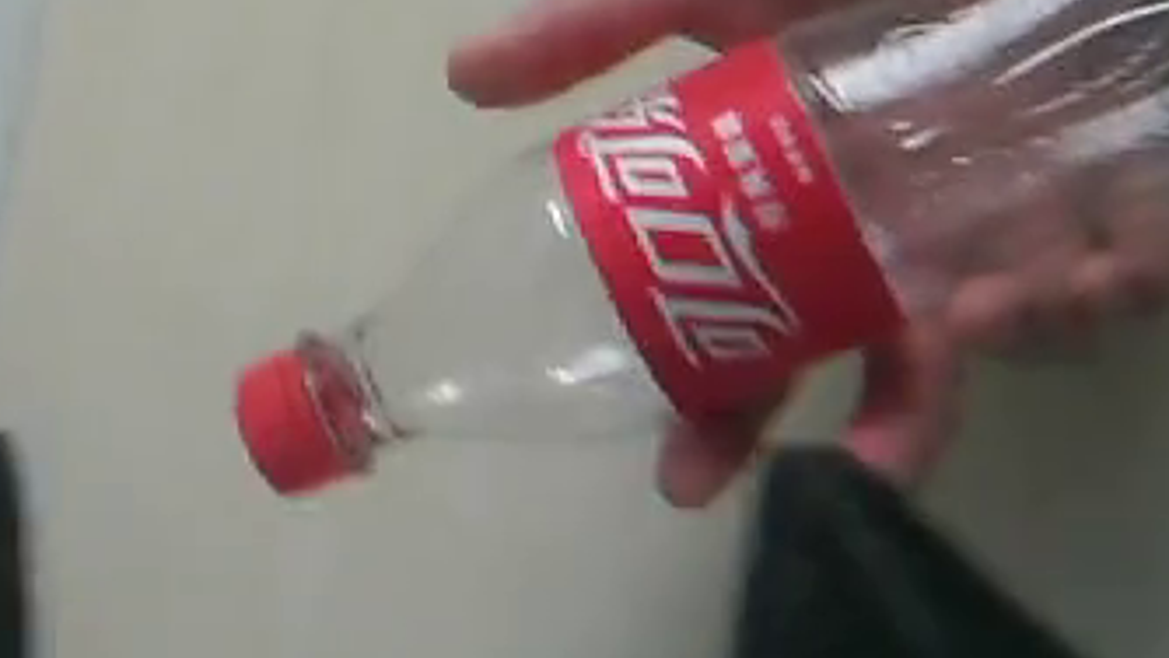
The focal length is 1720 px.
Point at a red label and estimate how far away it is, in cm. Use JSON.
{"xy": [736, 267], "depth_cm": 25.2}
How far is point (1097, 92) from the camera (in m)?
0.268
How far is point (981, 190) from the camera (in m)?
0.265
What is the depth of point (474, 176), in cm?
51.0
